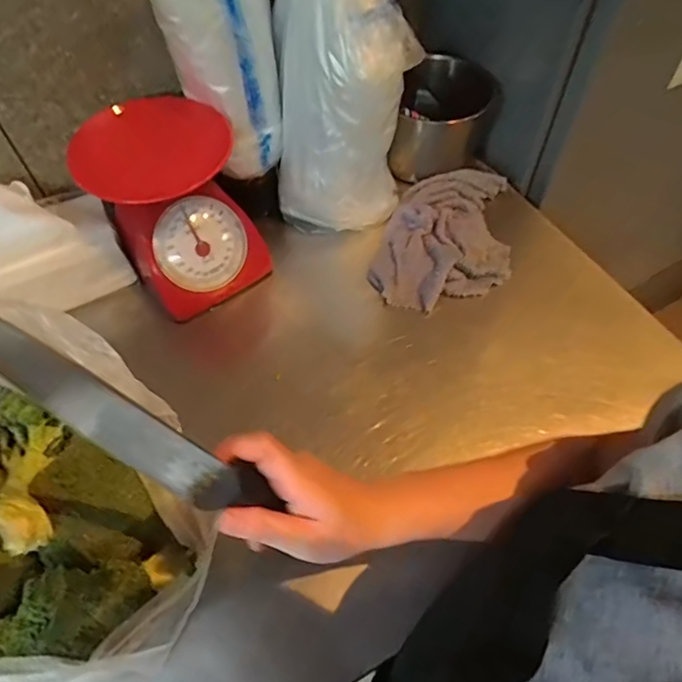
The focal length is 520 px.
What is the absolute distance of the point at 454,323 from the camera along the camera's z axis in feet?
1.96

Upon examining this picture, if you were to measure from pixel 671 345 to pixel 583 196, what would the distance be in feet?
1.60

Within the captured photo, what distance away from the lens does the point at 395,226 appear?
67.2cm

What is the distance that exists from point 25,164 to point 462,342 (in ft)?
1.73

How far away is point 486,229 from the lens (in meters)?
0.68

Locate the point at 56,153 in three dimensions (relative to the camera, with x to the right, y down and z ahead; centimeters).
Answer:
(-32.3, -21.3, 58.7)

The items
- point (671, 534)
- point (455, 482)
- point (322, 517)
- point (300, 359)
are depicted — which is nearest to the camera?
point (671, 534)

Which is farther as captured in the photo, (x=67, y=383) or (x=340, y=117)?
(x=340, y=117)

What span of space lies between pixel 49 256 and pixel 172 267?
5.17 inches

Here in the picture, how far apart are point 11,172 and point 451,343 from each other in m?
0.53

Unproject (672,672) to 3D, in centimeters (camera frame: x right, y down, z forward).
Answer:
(12.2, 12.2, 19.1)

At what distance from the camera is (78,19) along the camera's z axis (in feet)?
1.66

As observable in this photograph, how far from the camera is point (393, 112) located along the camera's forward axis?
0.56m

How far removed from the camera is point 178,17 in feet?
1.56

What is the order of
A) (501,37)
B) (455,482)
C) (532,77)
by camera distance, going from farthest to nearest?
(532,77), (501,37), (455,482)

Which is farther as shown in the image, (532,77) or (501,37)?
(532,77)

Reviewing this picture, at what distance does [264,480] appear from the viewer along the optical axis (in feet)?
1.00

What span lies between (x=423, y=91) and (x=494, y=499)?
1.987 ft

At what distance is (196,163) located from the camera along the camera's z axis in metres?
0.54

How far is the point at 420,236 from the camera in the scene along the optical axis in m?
0.65

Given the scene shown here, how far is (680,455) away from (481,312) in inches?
14.86

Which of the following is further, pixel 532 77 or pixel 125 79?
pixel 532 77

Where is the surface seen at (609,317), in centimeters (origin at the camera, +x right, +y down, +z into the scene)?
(30.3, -2.6, 58.6)
